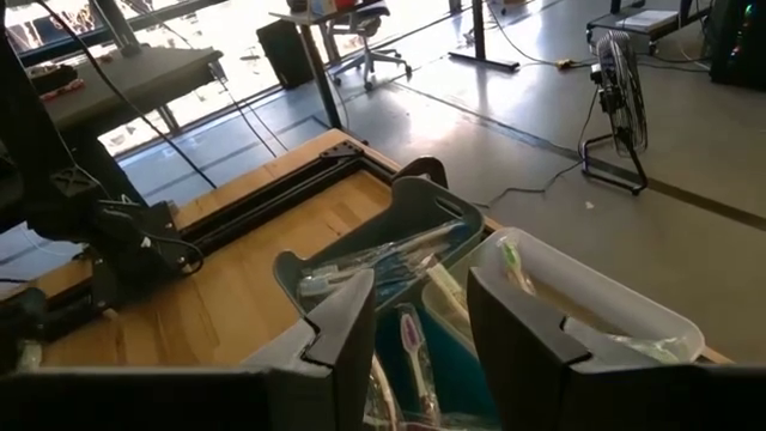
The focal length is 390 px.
Which half of the photo should I crop off to remove the part of the white bin near column 620, row 307, left or right? Right
If an object sitting exactly at the photo's centre swapped places with the white bin near column 620, row 307, which way would that object move, left or right? Right
